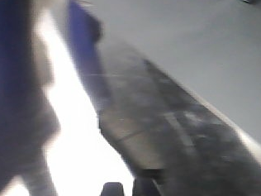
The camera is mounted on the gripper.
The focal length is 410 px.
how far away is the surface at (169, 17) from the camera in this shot 2.04 metres
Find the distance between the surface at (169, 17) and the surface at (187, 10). 0.13 metres
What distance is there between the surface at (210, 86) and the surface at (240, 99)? 0.13 metres
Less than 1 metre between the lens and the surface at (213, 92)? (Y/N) N
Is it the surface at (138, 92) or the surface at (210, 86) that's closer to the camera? the surface at (138, 92)
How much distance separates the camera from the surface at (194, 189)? 0.42 metres
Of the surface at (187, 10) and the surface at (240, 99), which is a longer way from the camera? the surface at (187, 10)
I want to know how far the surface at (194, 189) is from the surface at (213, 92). 1.30 metres
